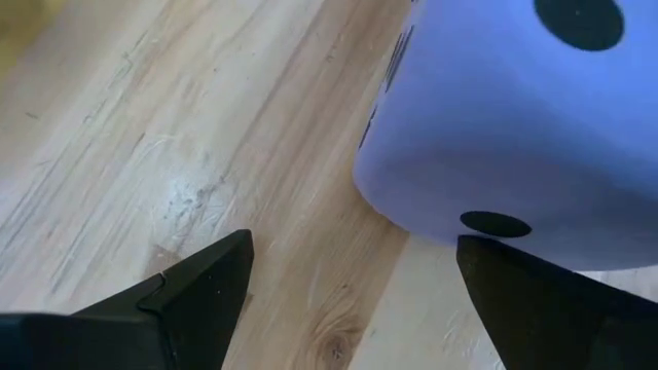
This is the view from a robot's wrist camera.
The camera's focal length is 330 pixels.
Move the end effector until it points at the die at 514,123 — how far in each direction, sideways and vertical?
21 millimeters right / 46 millimeters up
